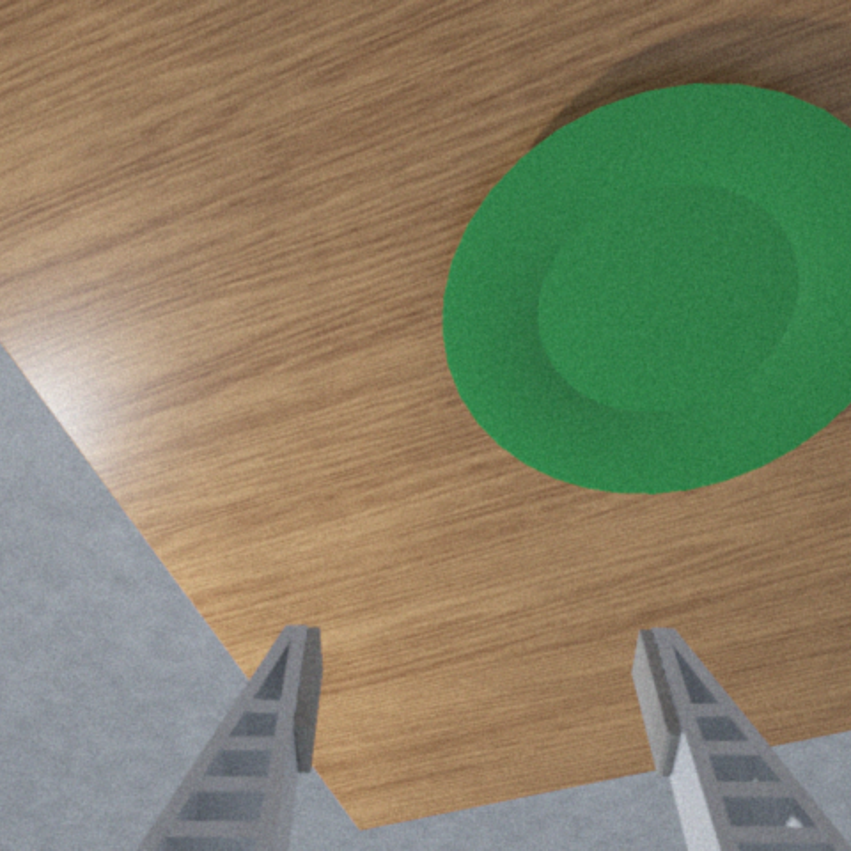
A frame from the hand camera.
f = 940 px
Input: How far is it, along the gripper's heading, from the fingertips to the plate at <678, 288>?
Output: about 26.5 centimeters
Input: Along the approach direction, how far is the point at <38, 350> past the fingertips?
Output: about 27.3 centimeters
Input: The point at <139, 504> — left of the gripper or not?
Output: yes
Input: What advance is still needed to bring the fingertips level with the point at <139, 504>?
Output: about 27.8 centimeters
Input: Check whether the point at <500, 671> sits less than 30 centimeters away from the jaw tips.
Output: no
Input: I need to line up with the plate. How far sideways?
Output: right 10.2 centimeters
